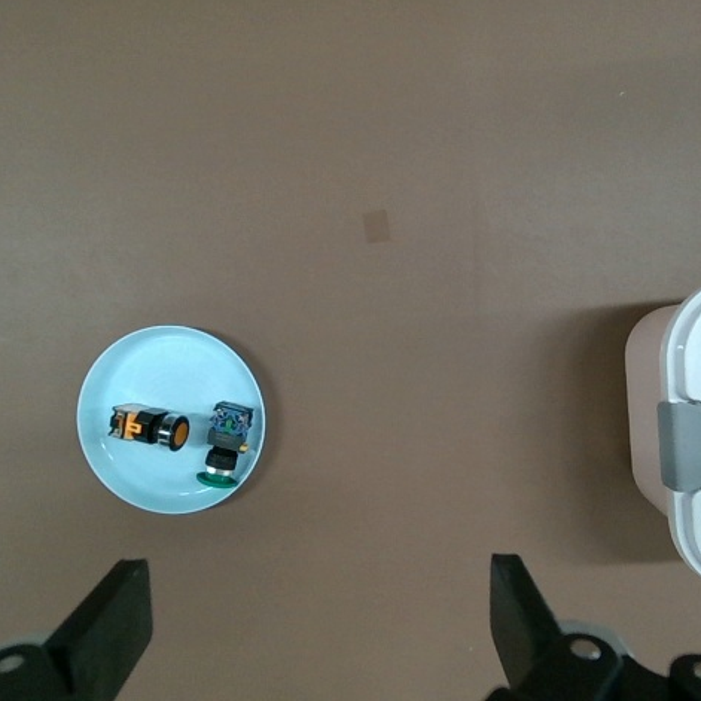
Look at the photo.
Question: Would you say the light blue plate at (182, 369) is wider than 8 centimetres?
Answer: Yes

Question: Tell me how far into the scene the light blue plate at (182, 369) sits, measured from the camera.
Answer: Approximately 571 millimetres.

